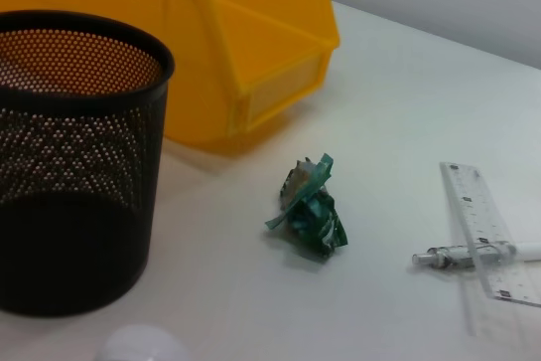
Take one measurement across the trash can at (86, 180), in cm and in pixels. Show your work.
Actual size ~ 12.9 cm
Endpoints: (86, 15), (86, 310)
Apparent size = 310 - 15 = 295 px
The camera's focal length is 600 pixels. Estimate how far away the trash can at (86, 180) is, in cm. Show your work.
Distance from the camera = focal length * actual size / apparent size = 600 * 12.9 / 295 = 26.2 cm
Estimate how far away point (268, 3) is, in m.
0.46
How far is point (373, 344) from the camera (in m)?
0.28
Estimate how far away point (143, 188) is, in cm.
25.4
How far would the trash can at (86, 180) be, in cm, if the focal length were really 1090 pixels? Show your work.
Distance from the camera = focal length * actual size / apparent size = 1090 * 12.9 / 295 = 47.7 cm
